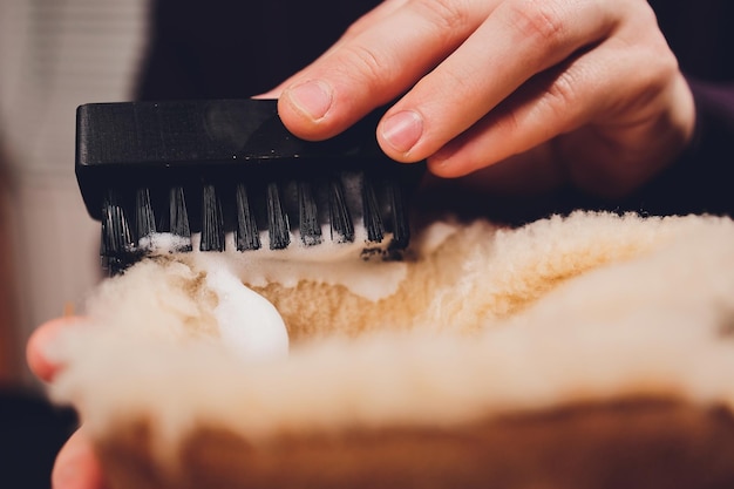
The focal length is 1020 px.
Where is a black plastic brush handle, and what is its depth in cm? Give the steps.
Pixel: (205, 144)
Endpoints: (76, 147), (405, 165)
Size in pixels = √((405 − 76)² + (165 − 147)²) = 329 px
Real size ≈ 8.1 cm
Depth = focal length × real size / size in pixels = 1020 × 8.1 / 329 = 25.1 cm
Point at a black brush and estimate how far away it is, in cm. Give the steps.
Pixel: (233, 180)
Endpoints: (76, 165), (407, 196)
Size in pixels = √((407 − 76)² + (196 − 165)²) = 332 px
Real size ≈ 8.2 cm
Depth = focal length × real size / size in pixels = 1020 × 8.2 / 332 = 25.2 cm
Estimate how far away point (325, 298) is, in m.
0.252
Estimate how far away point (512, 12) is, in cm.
26.4
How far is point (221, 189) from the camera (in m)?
0.253
